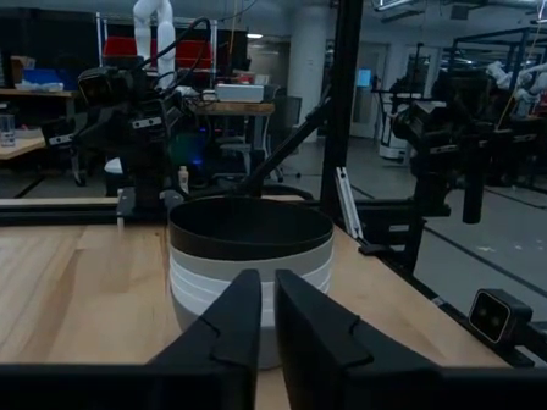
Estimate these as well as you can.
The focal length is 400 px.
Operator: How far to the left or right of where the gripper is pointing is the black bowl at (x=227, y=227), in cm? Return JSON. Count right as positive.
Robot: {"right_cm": -2.2}
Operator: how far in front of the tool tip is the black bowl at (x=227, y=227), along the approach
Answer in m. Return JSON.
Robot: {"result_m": 0.314}
